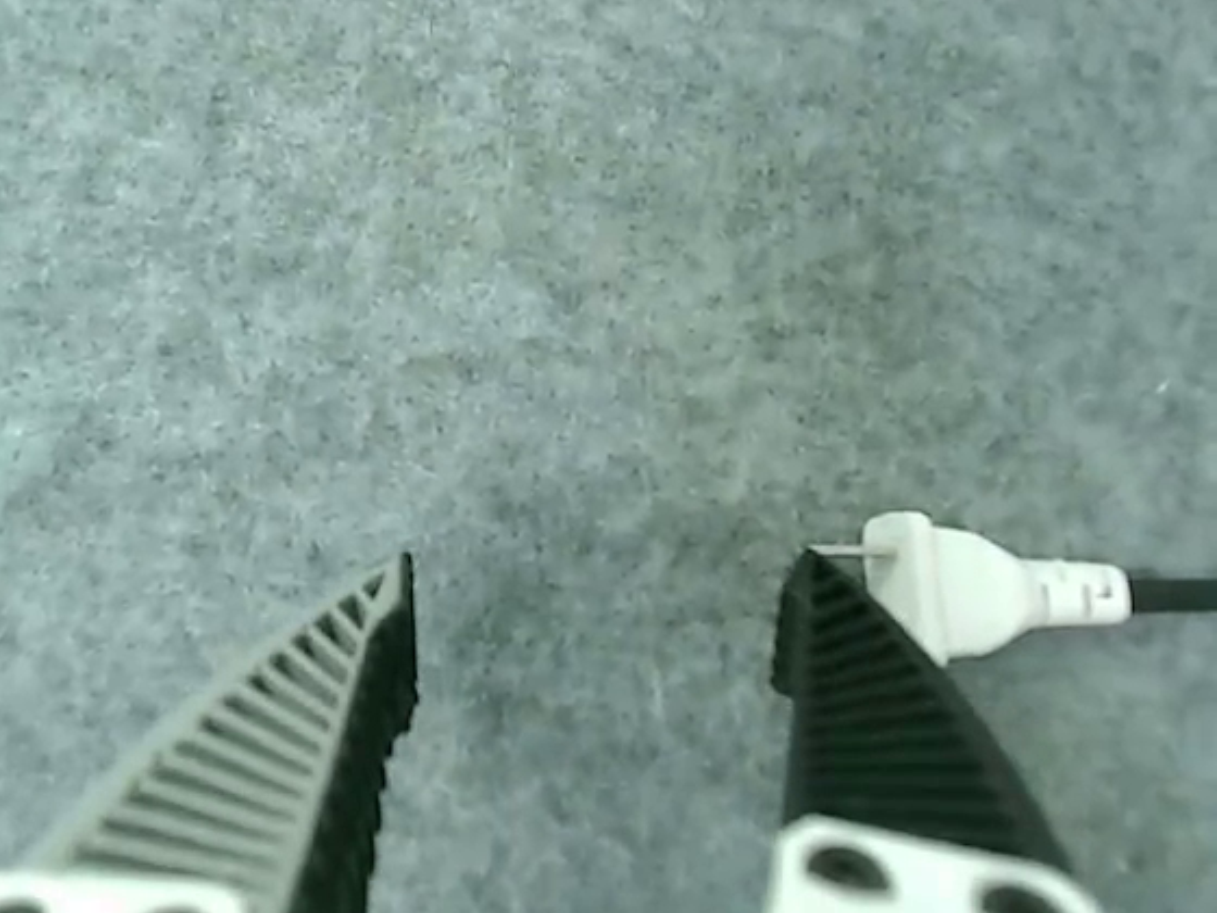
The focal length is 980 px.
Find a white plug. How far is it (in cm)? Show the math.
Location: (959, 594)
Edges: (951, 656), (984, 537)
Span in pixels = √((984 − 951)² + (656 − 537)²) = 123 px
True span ≈ 1.8 cm
Distance from the camera = focal length × true span ÷ span in pixels = 980 × 1.8 ÷ 123 = 14.3 cm
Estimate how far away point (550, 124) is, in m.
0.176
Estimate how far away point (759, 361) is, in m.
0.168
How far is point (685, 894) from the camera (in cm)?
14.8
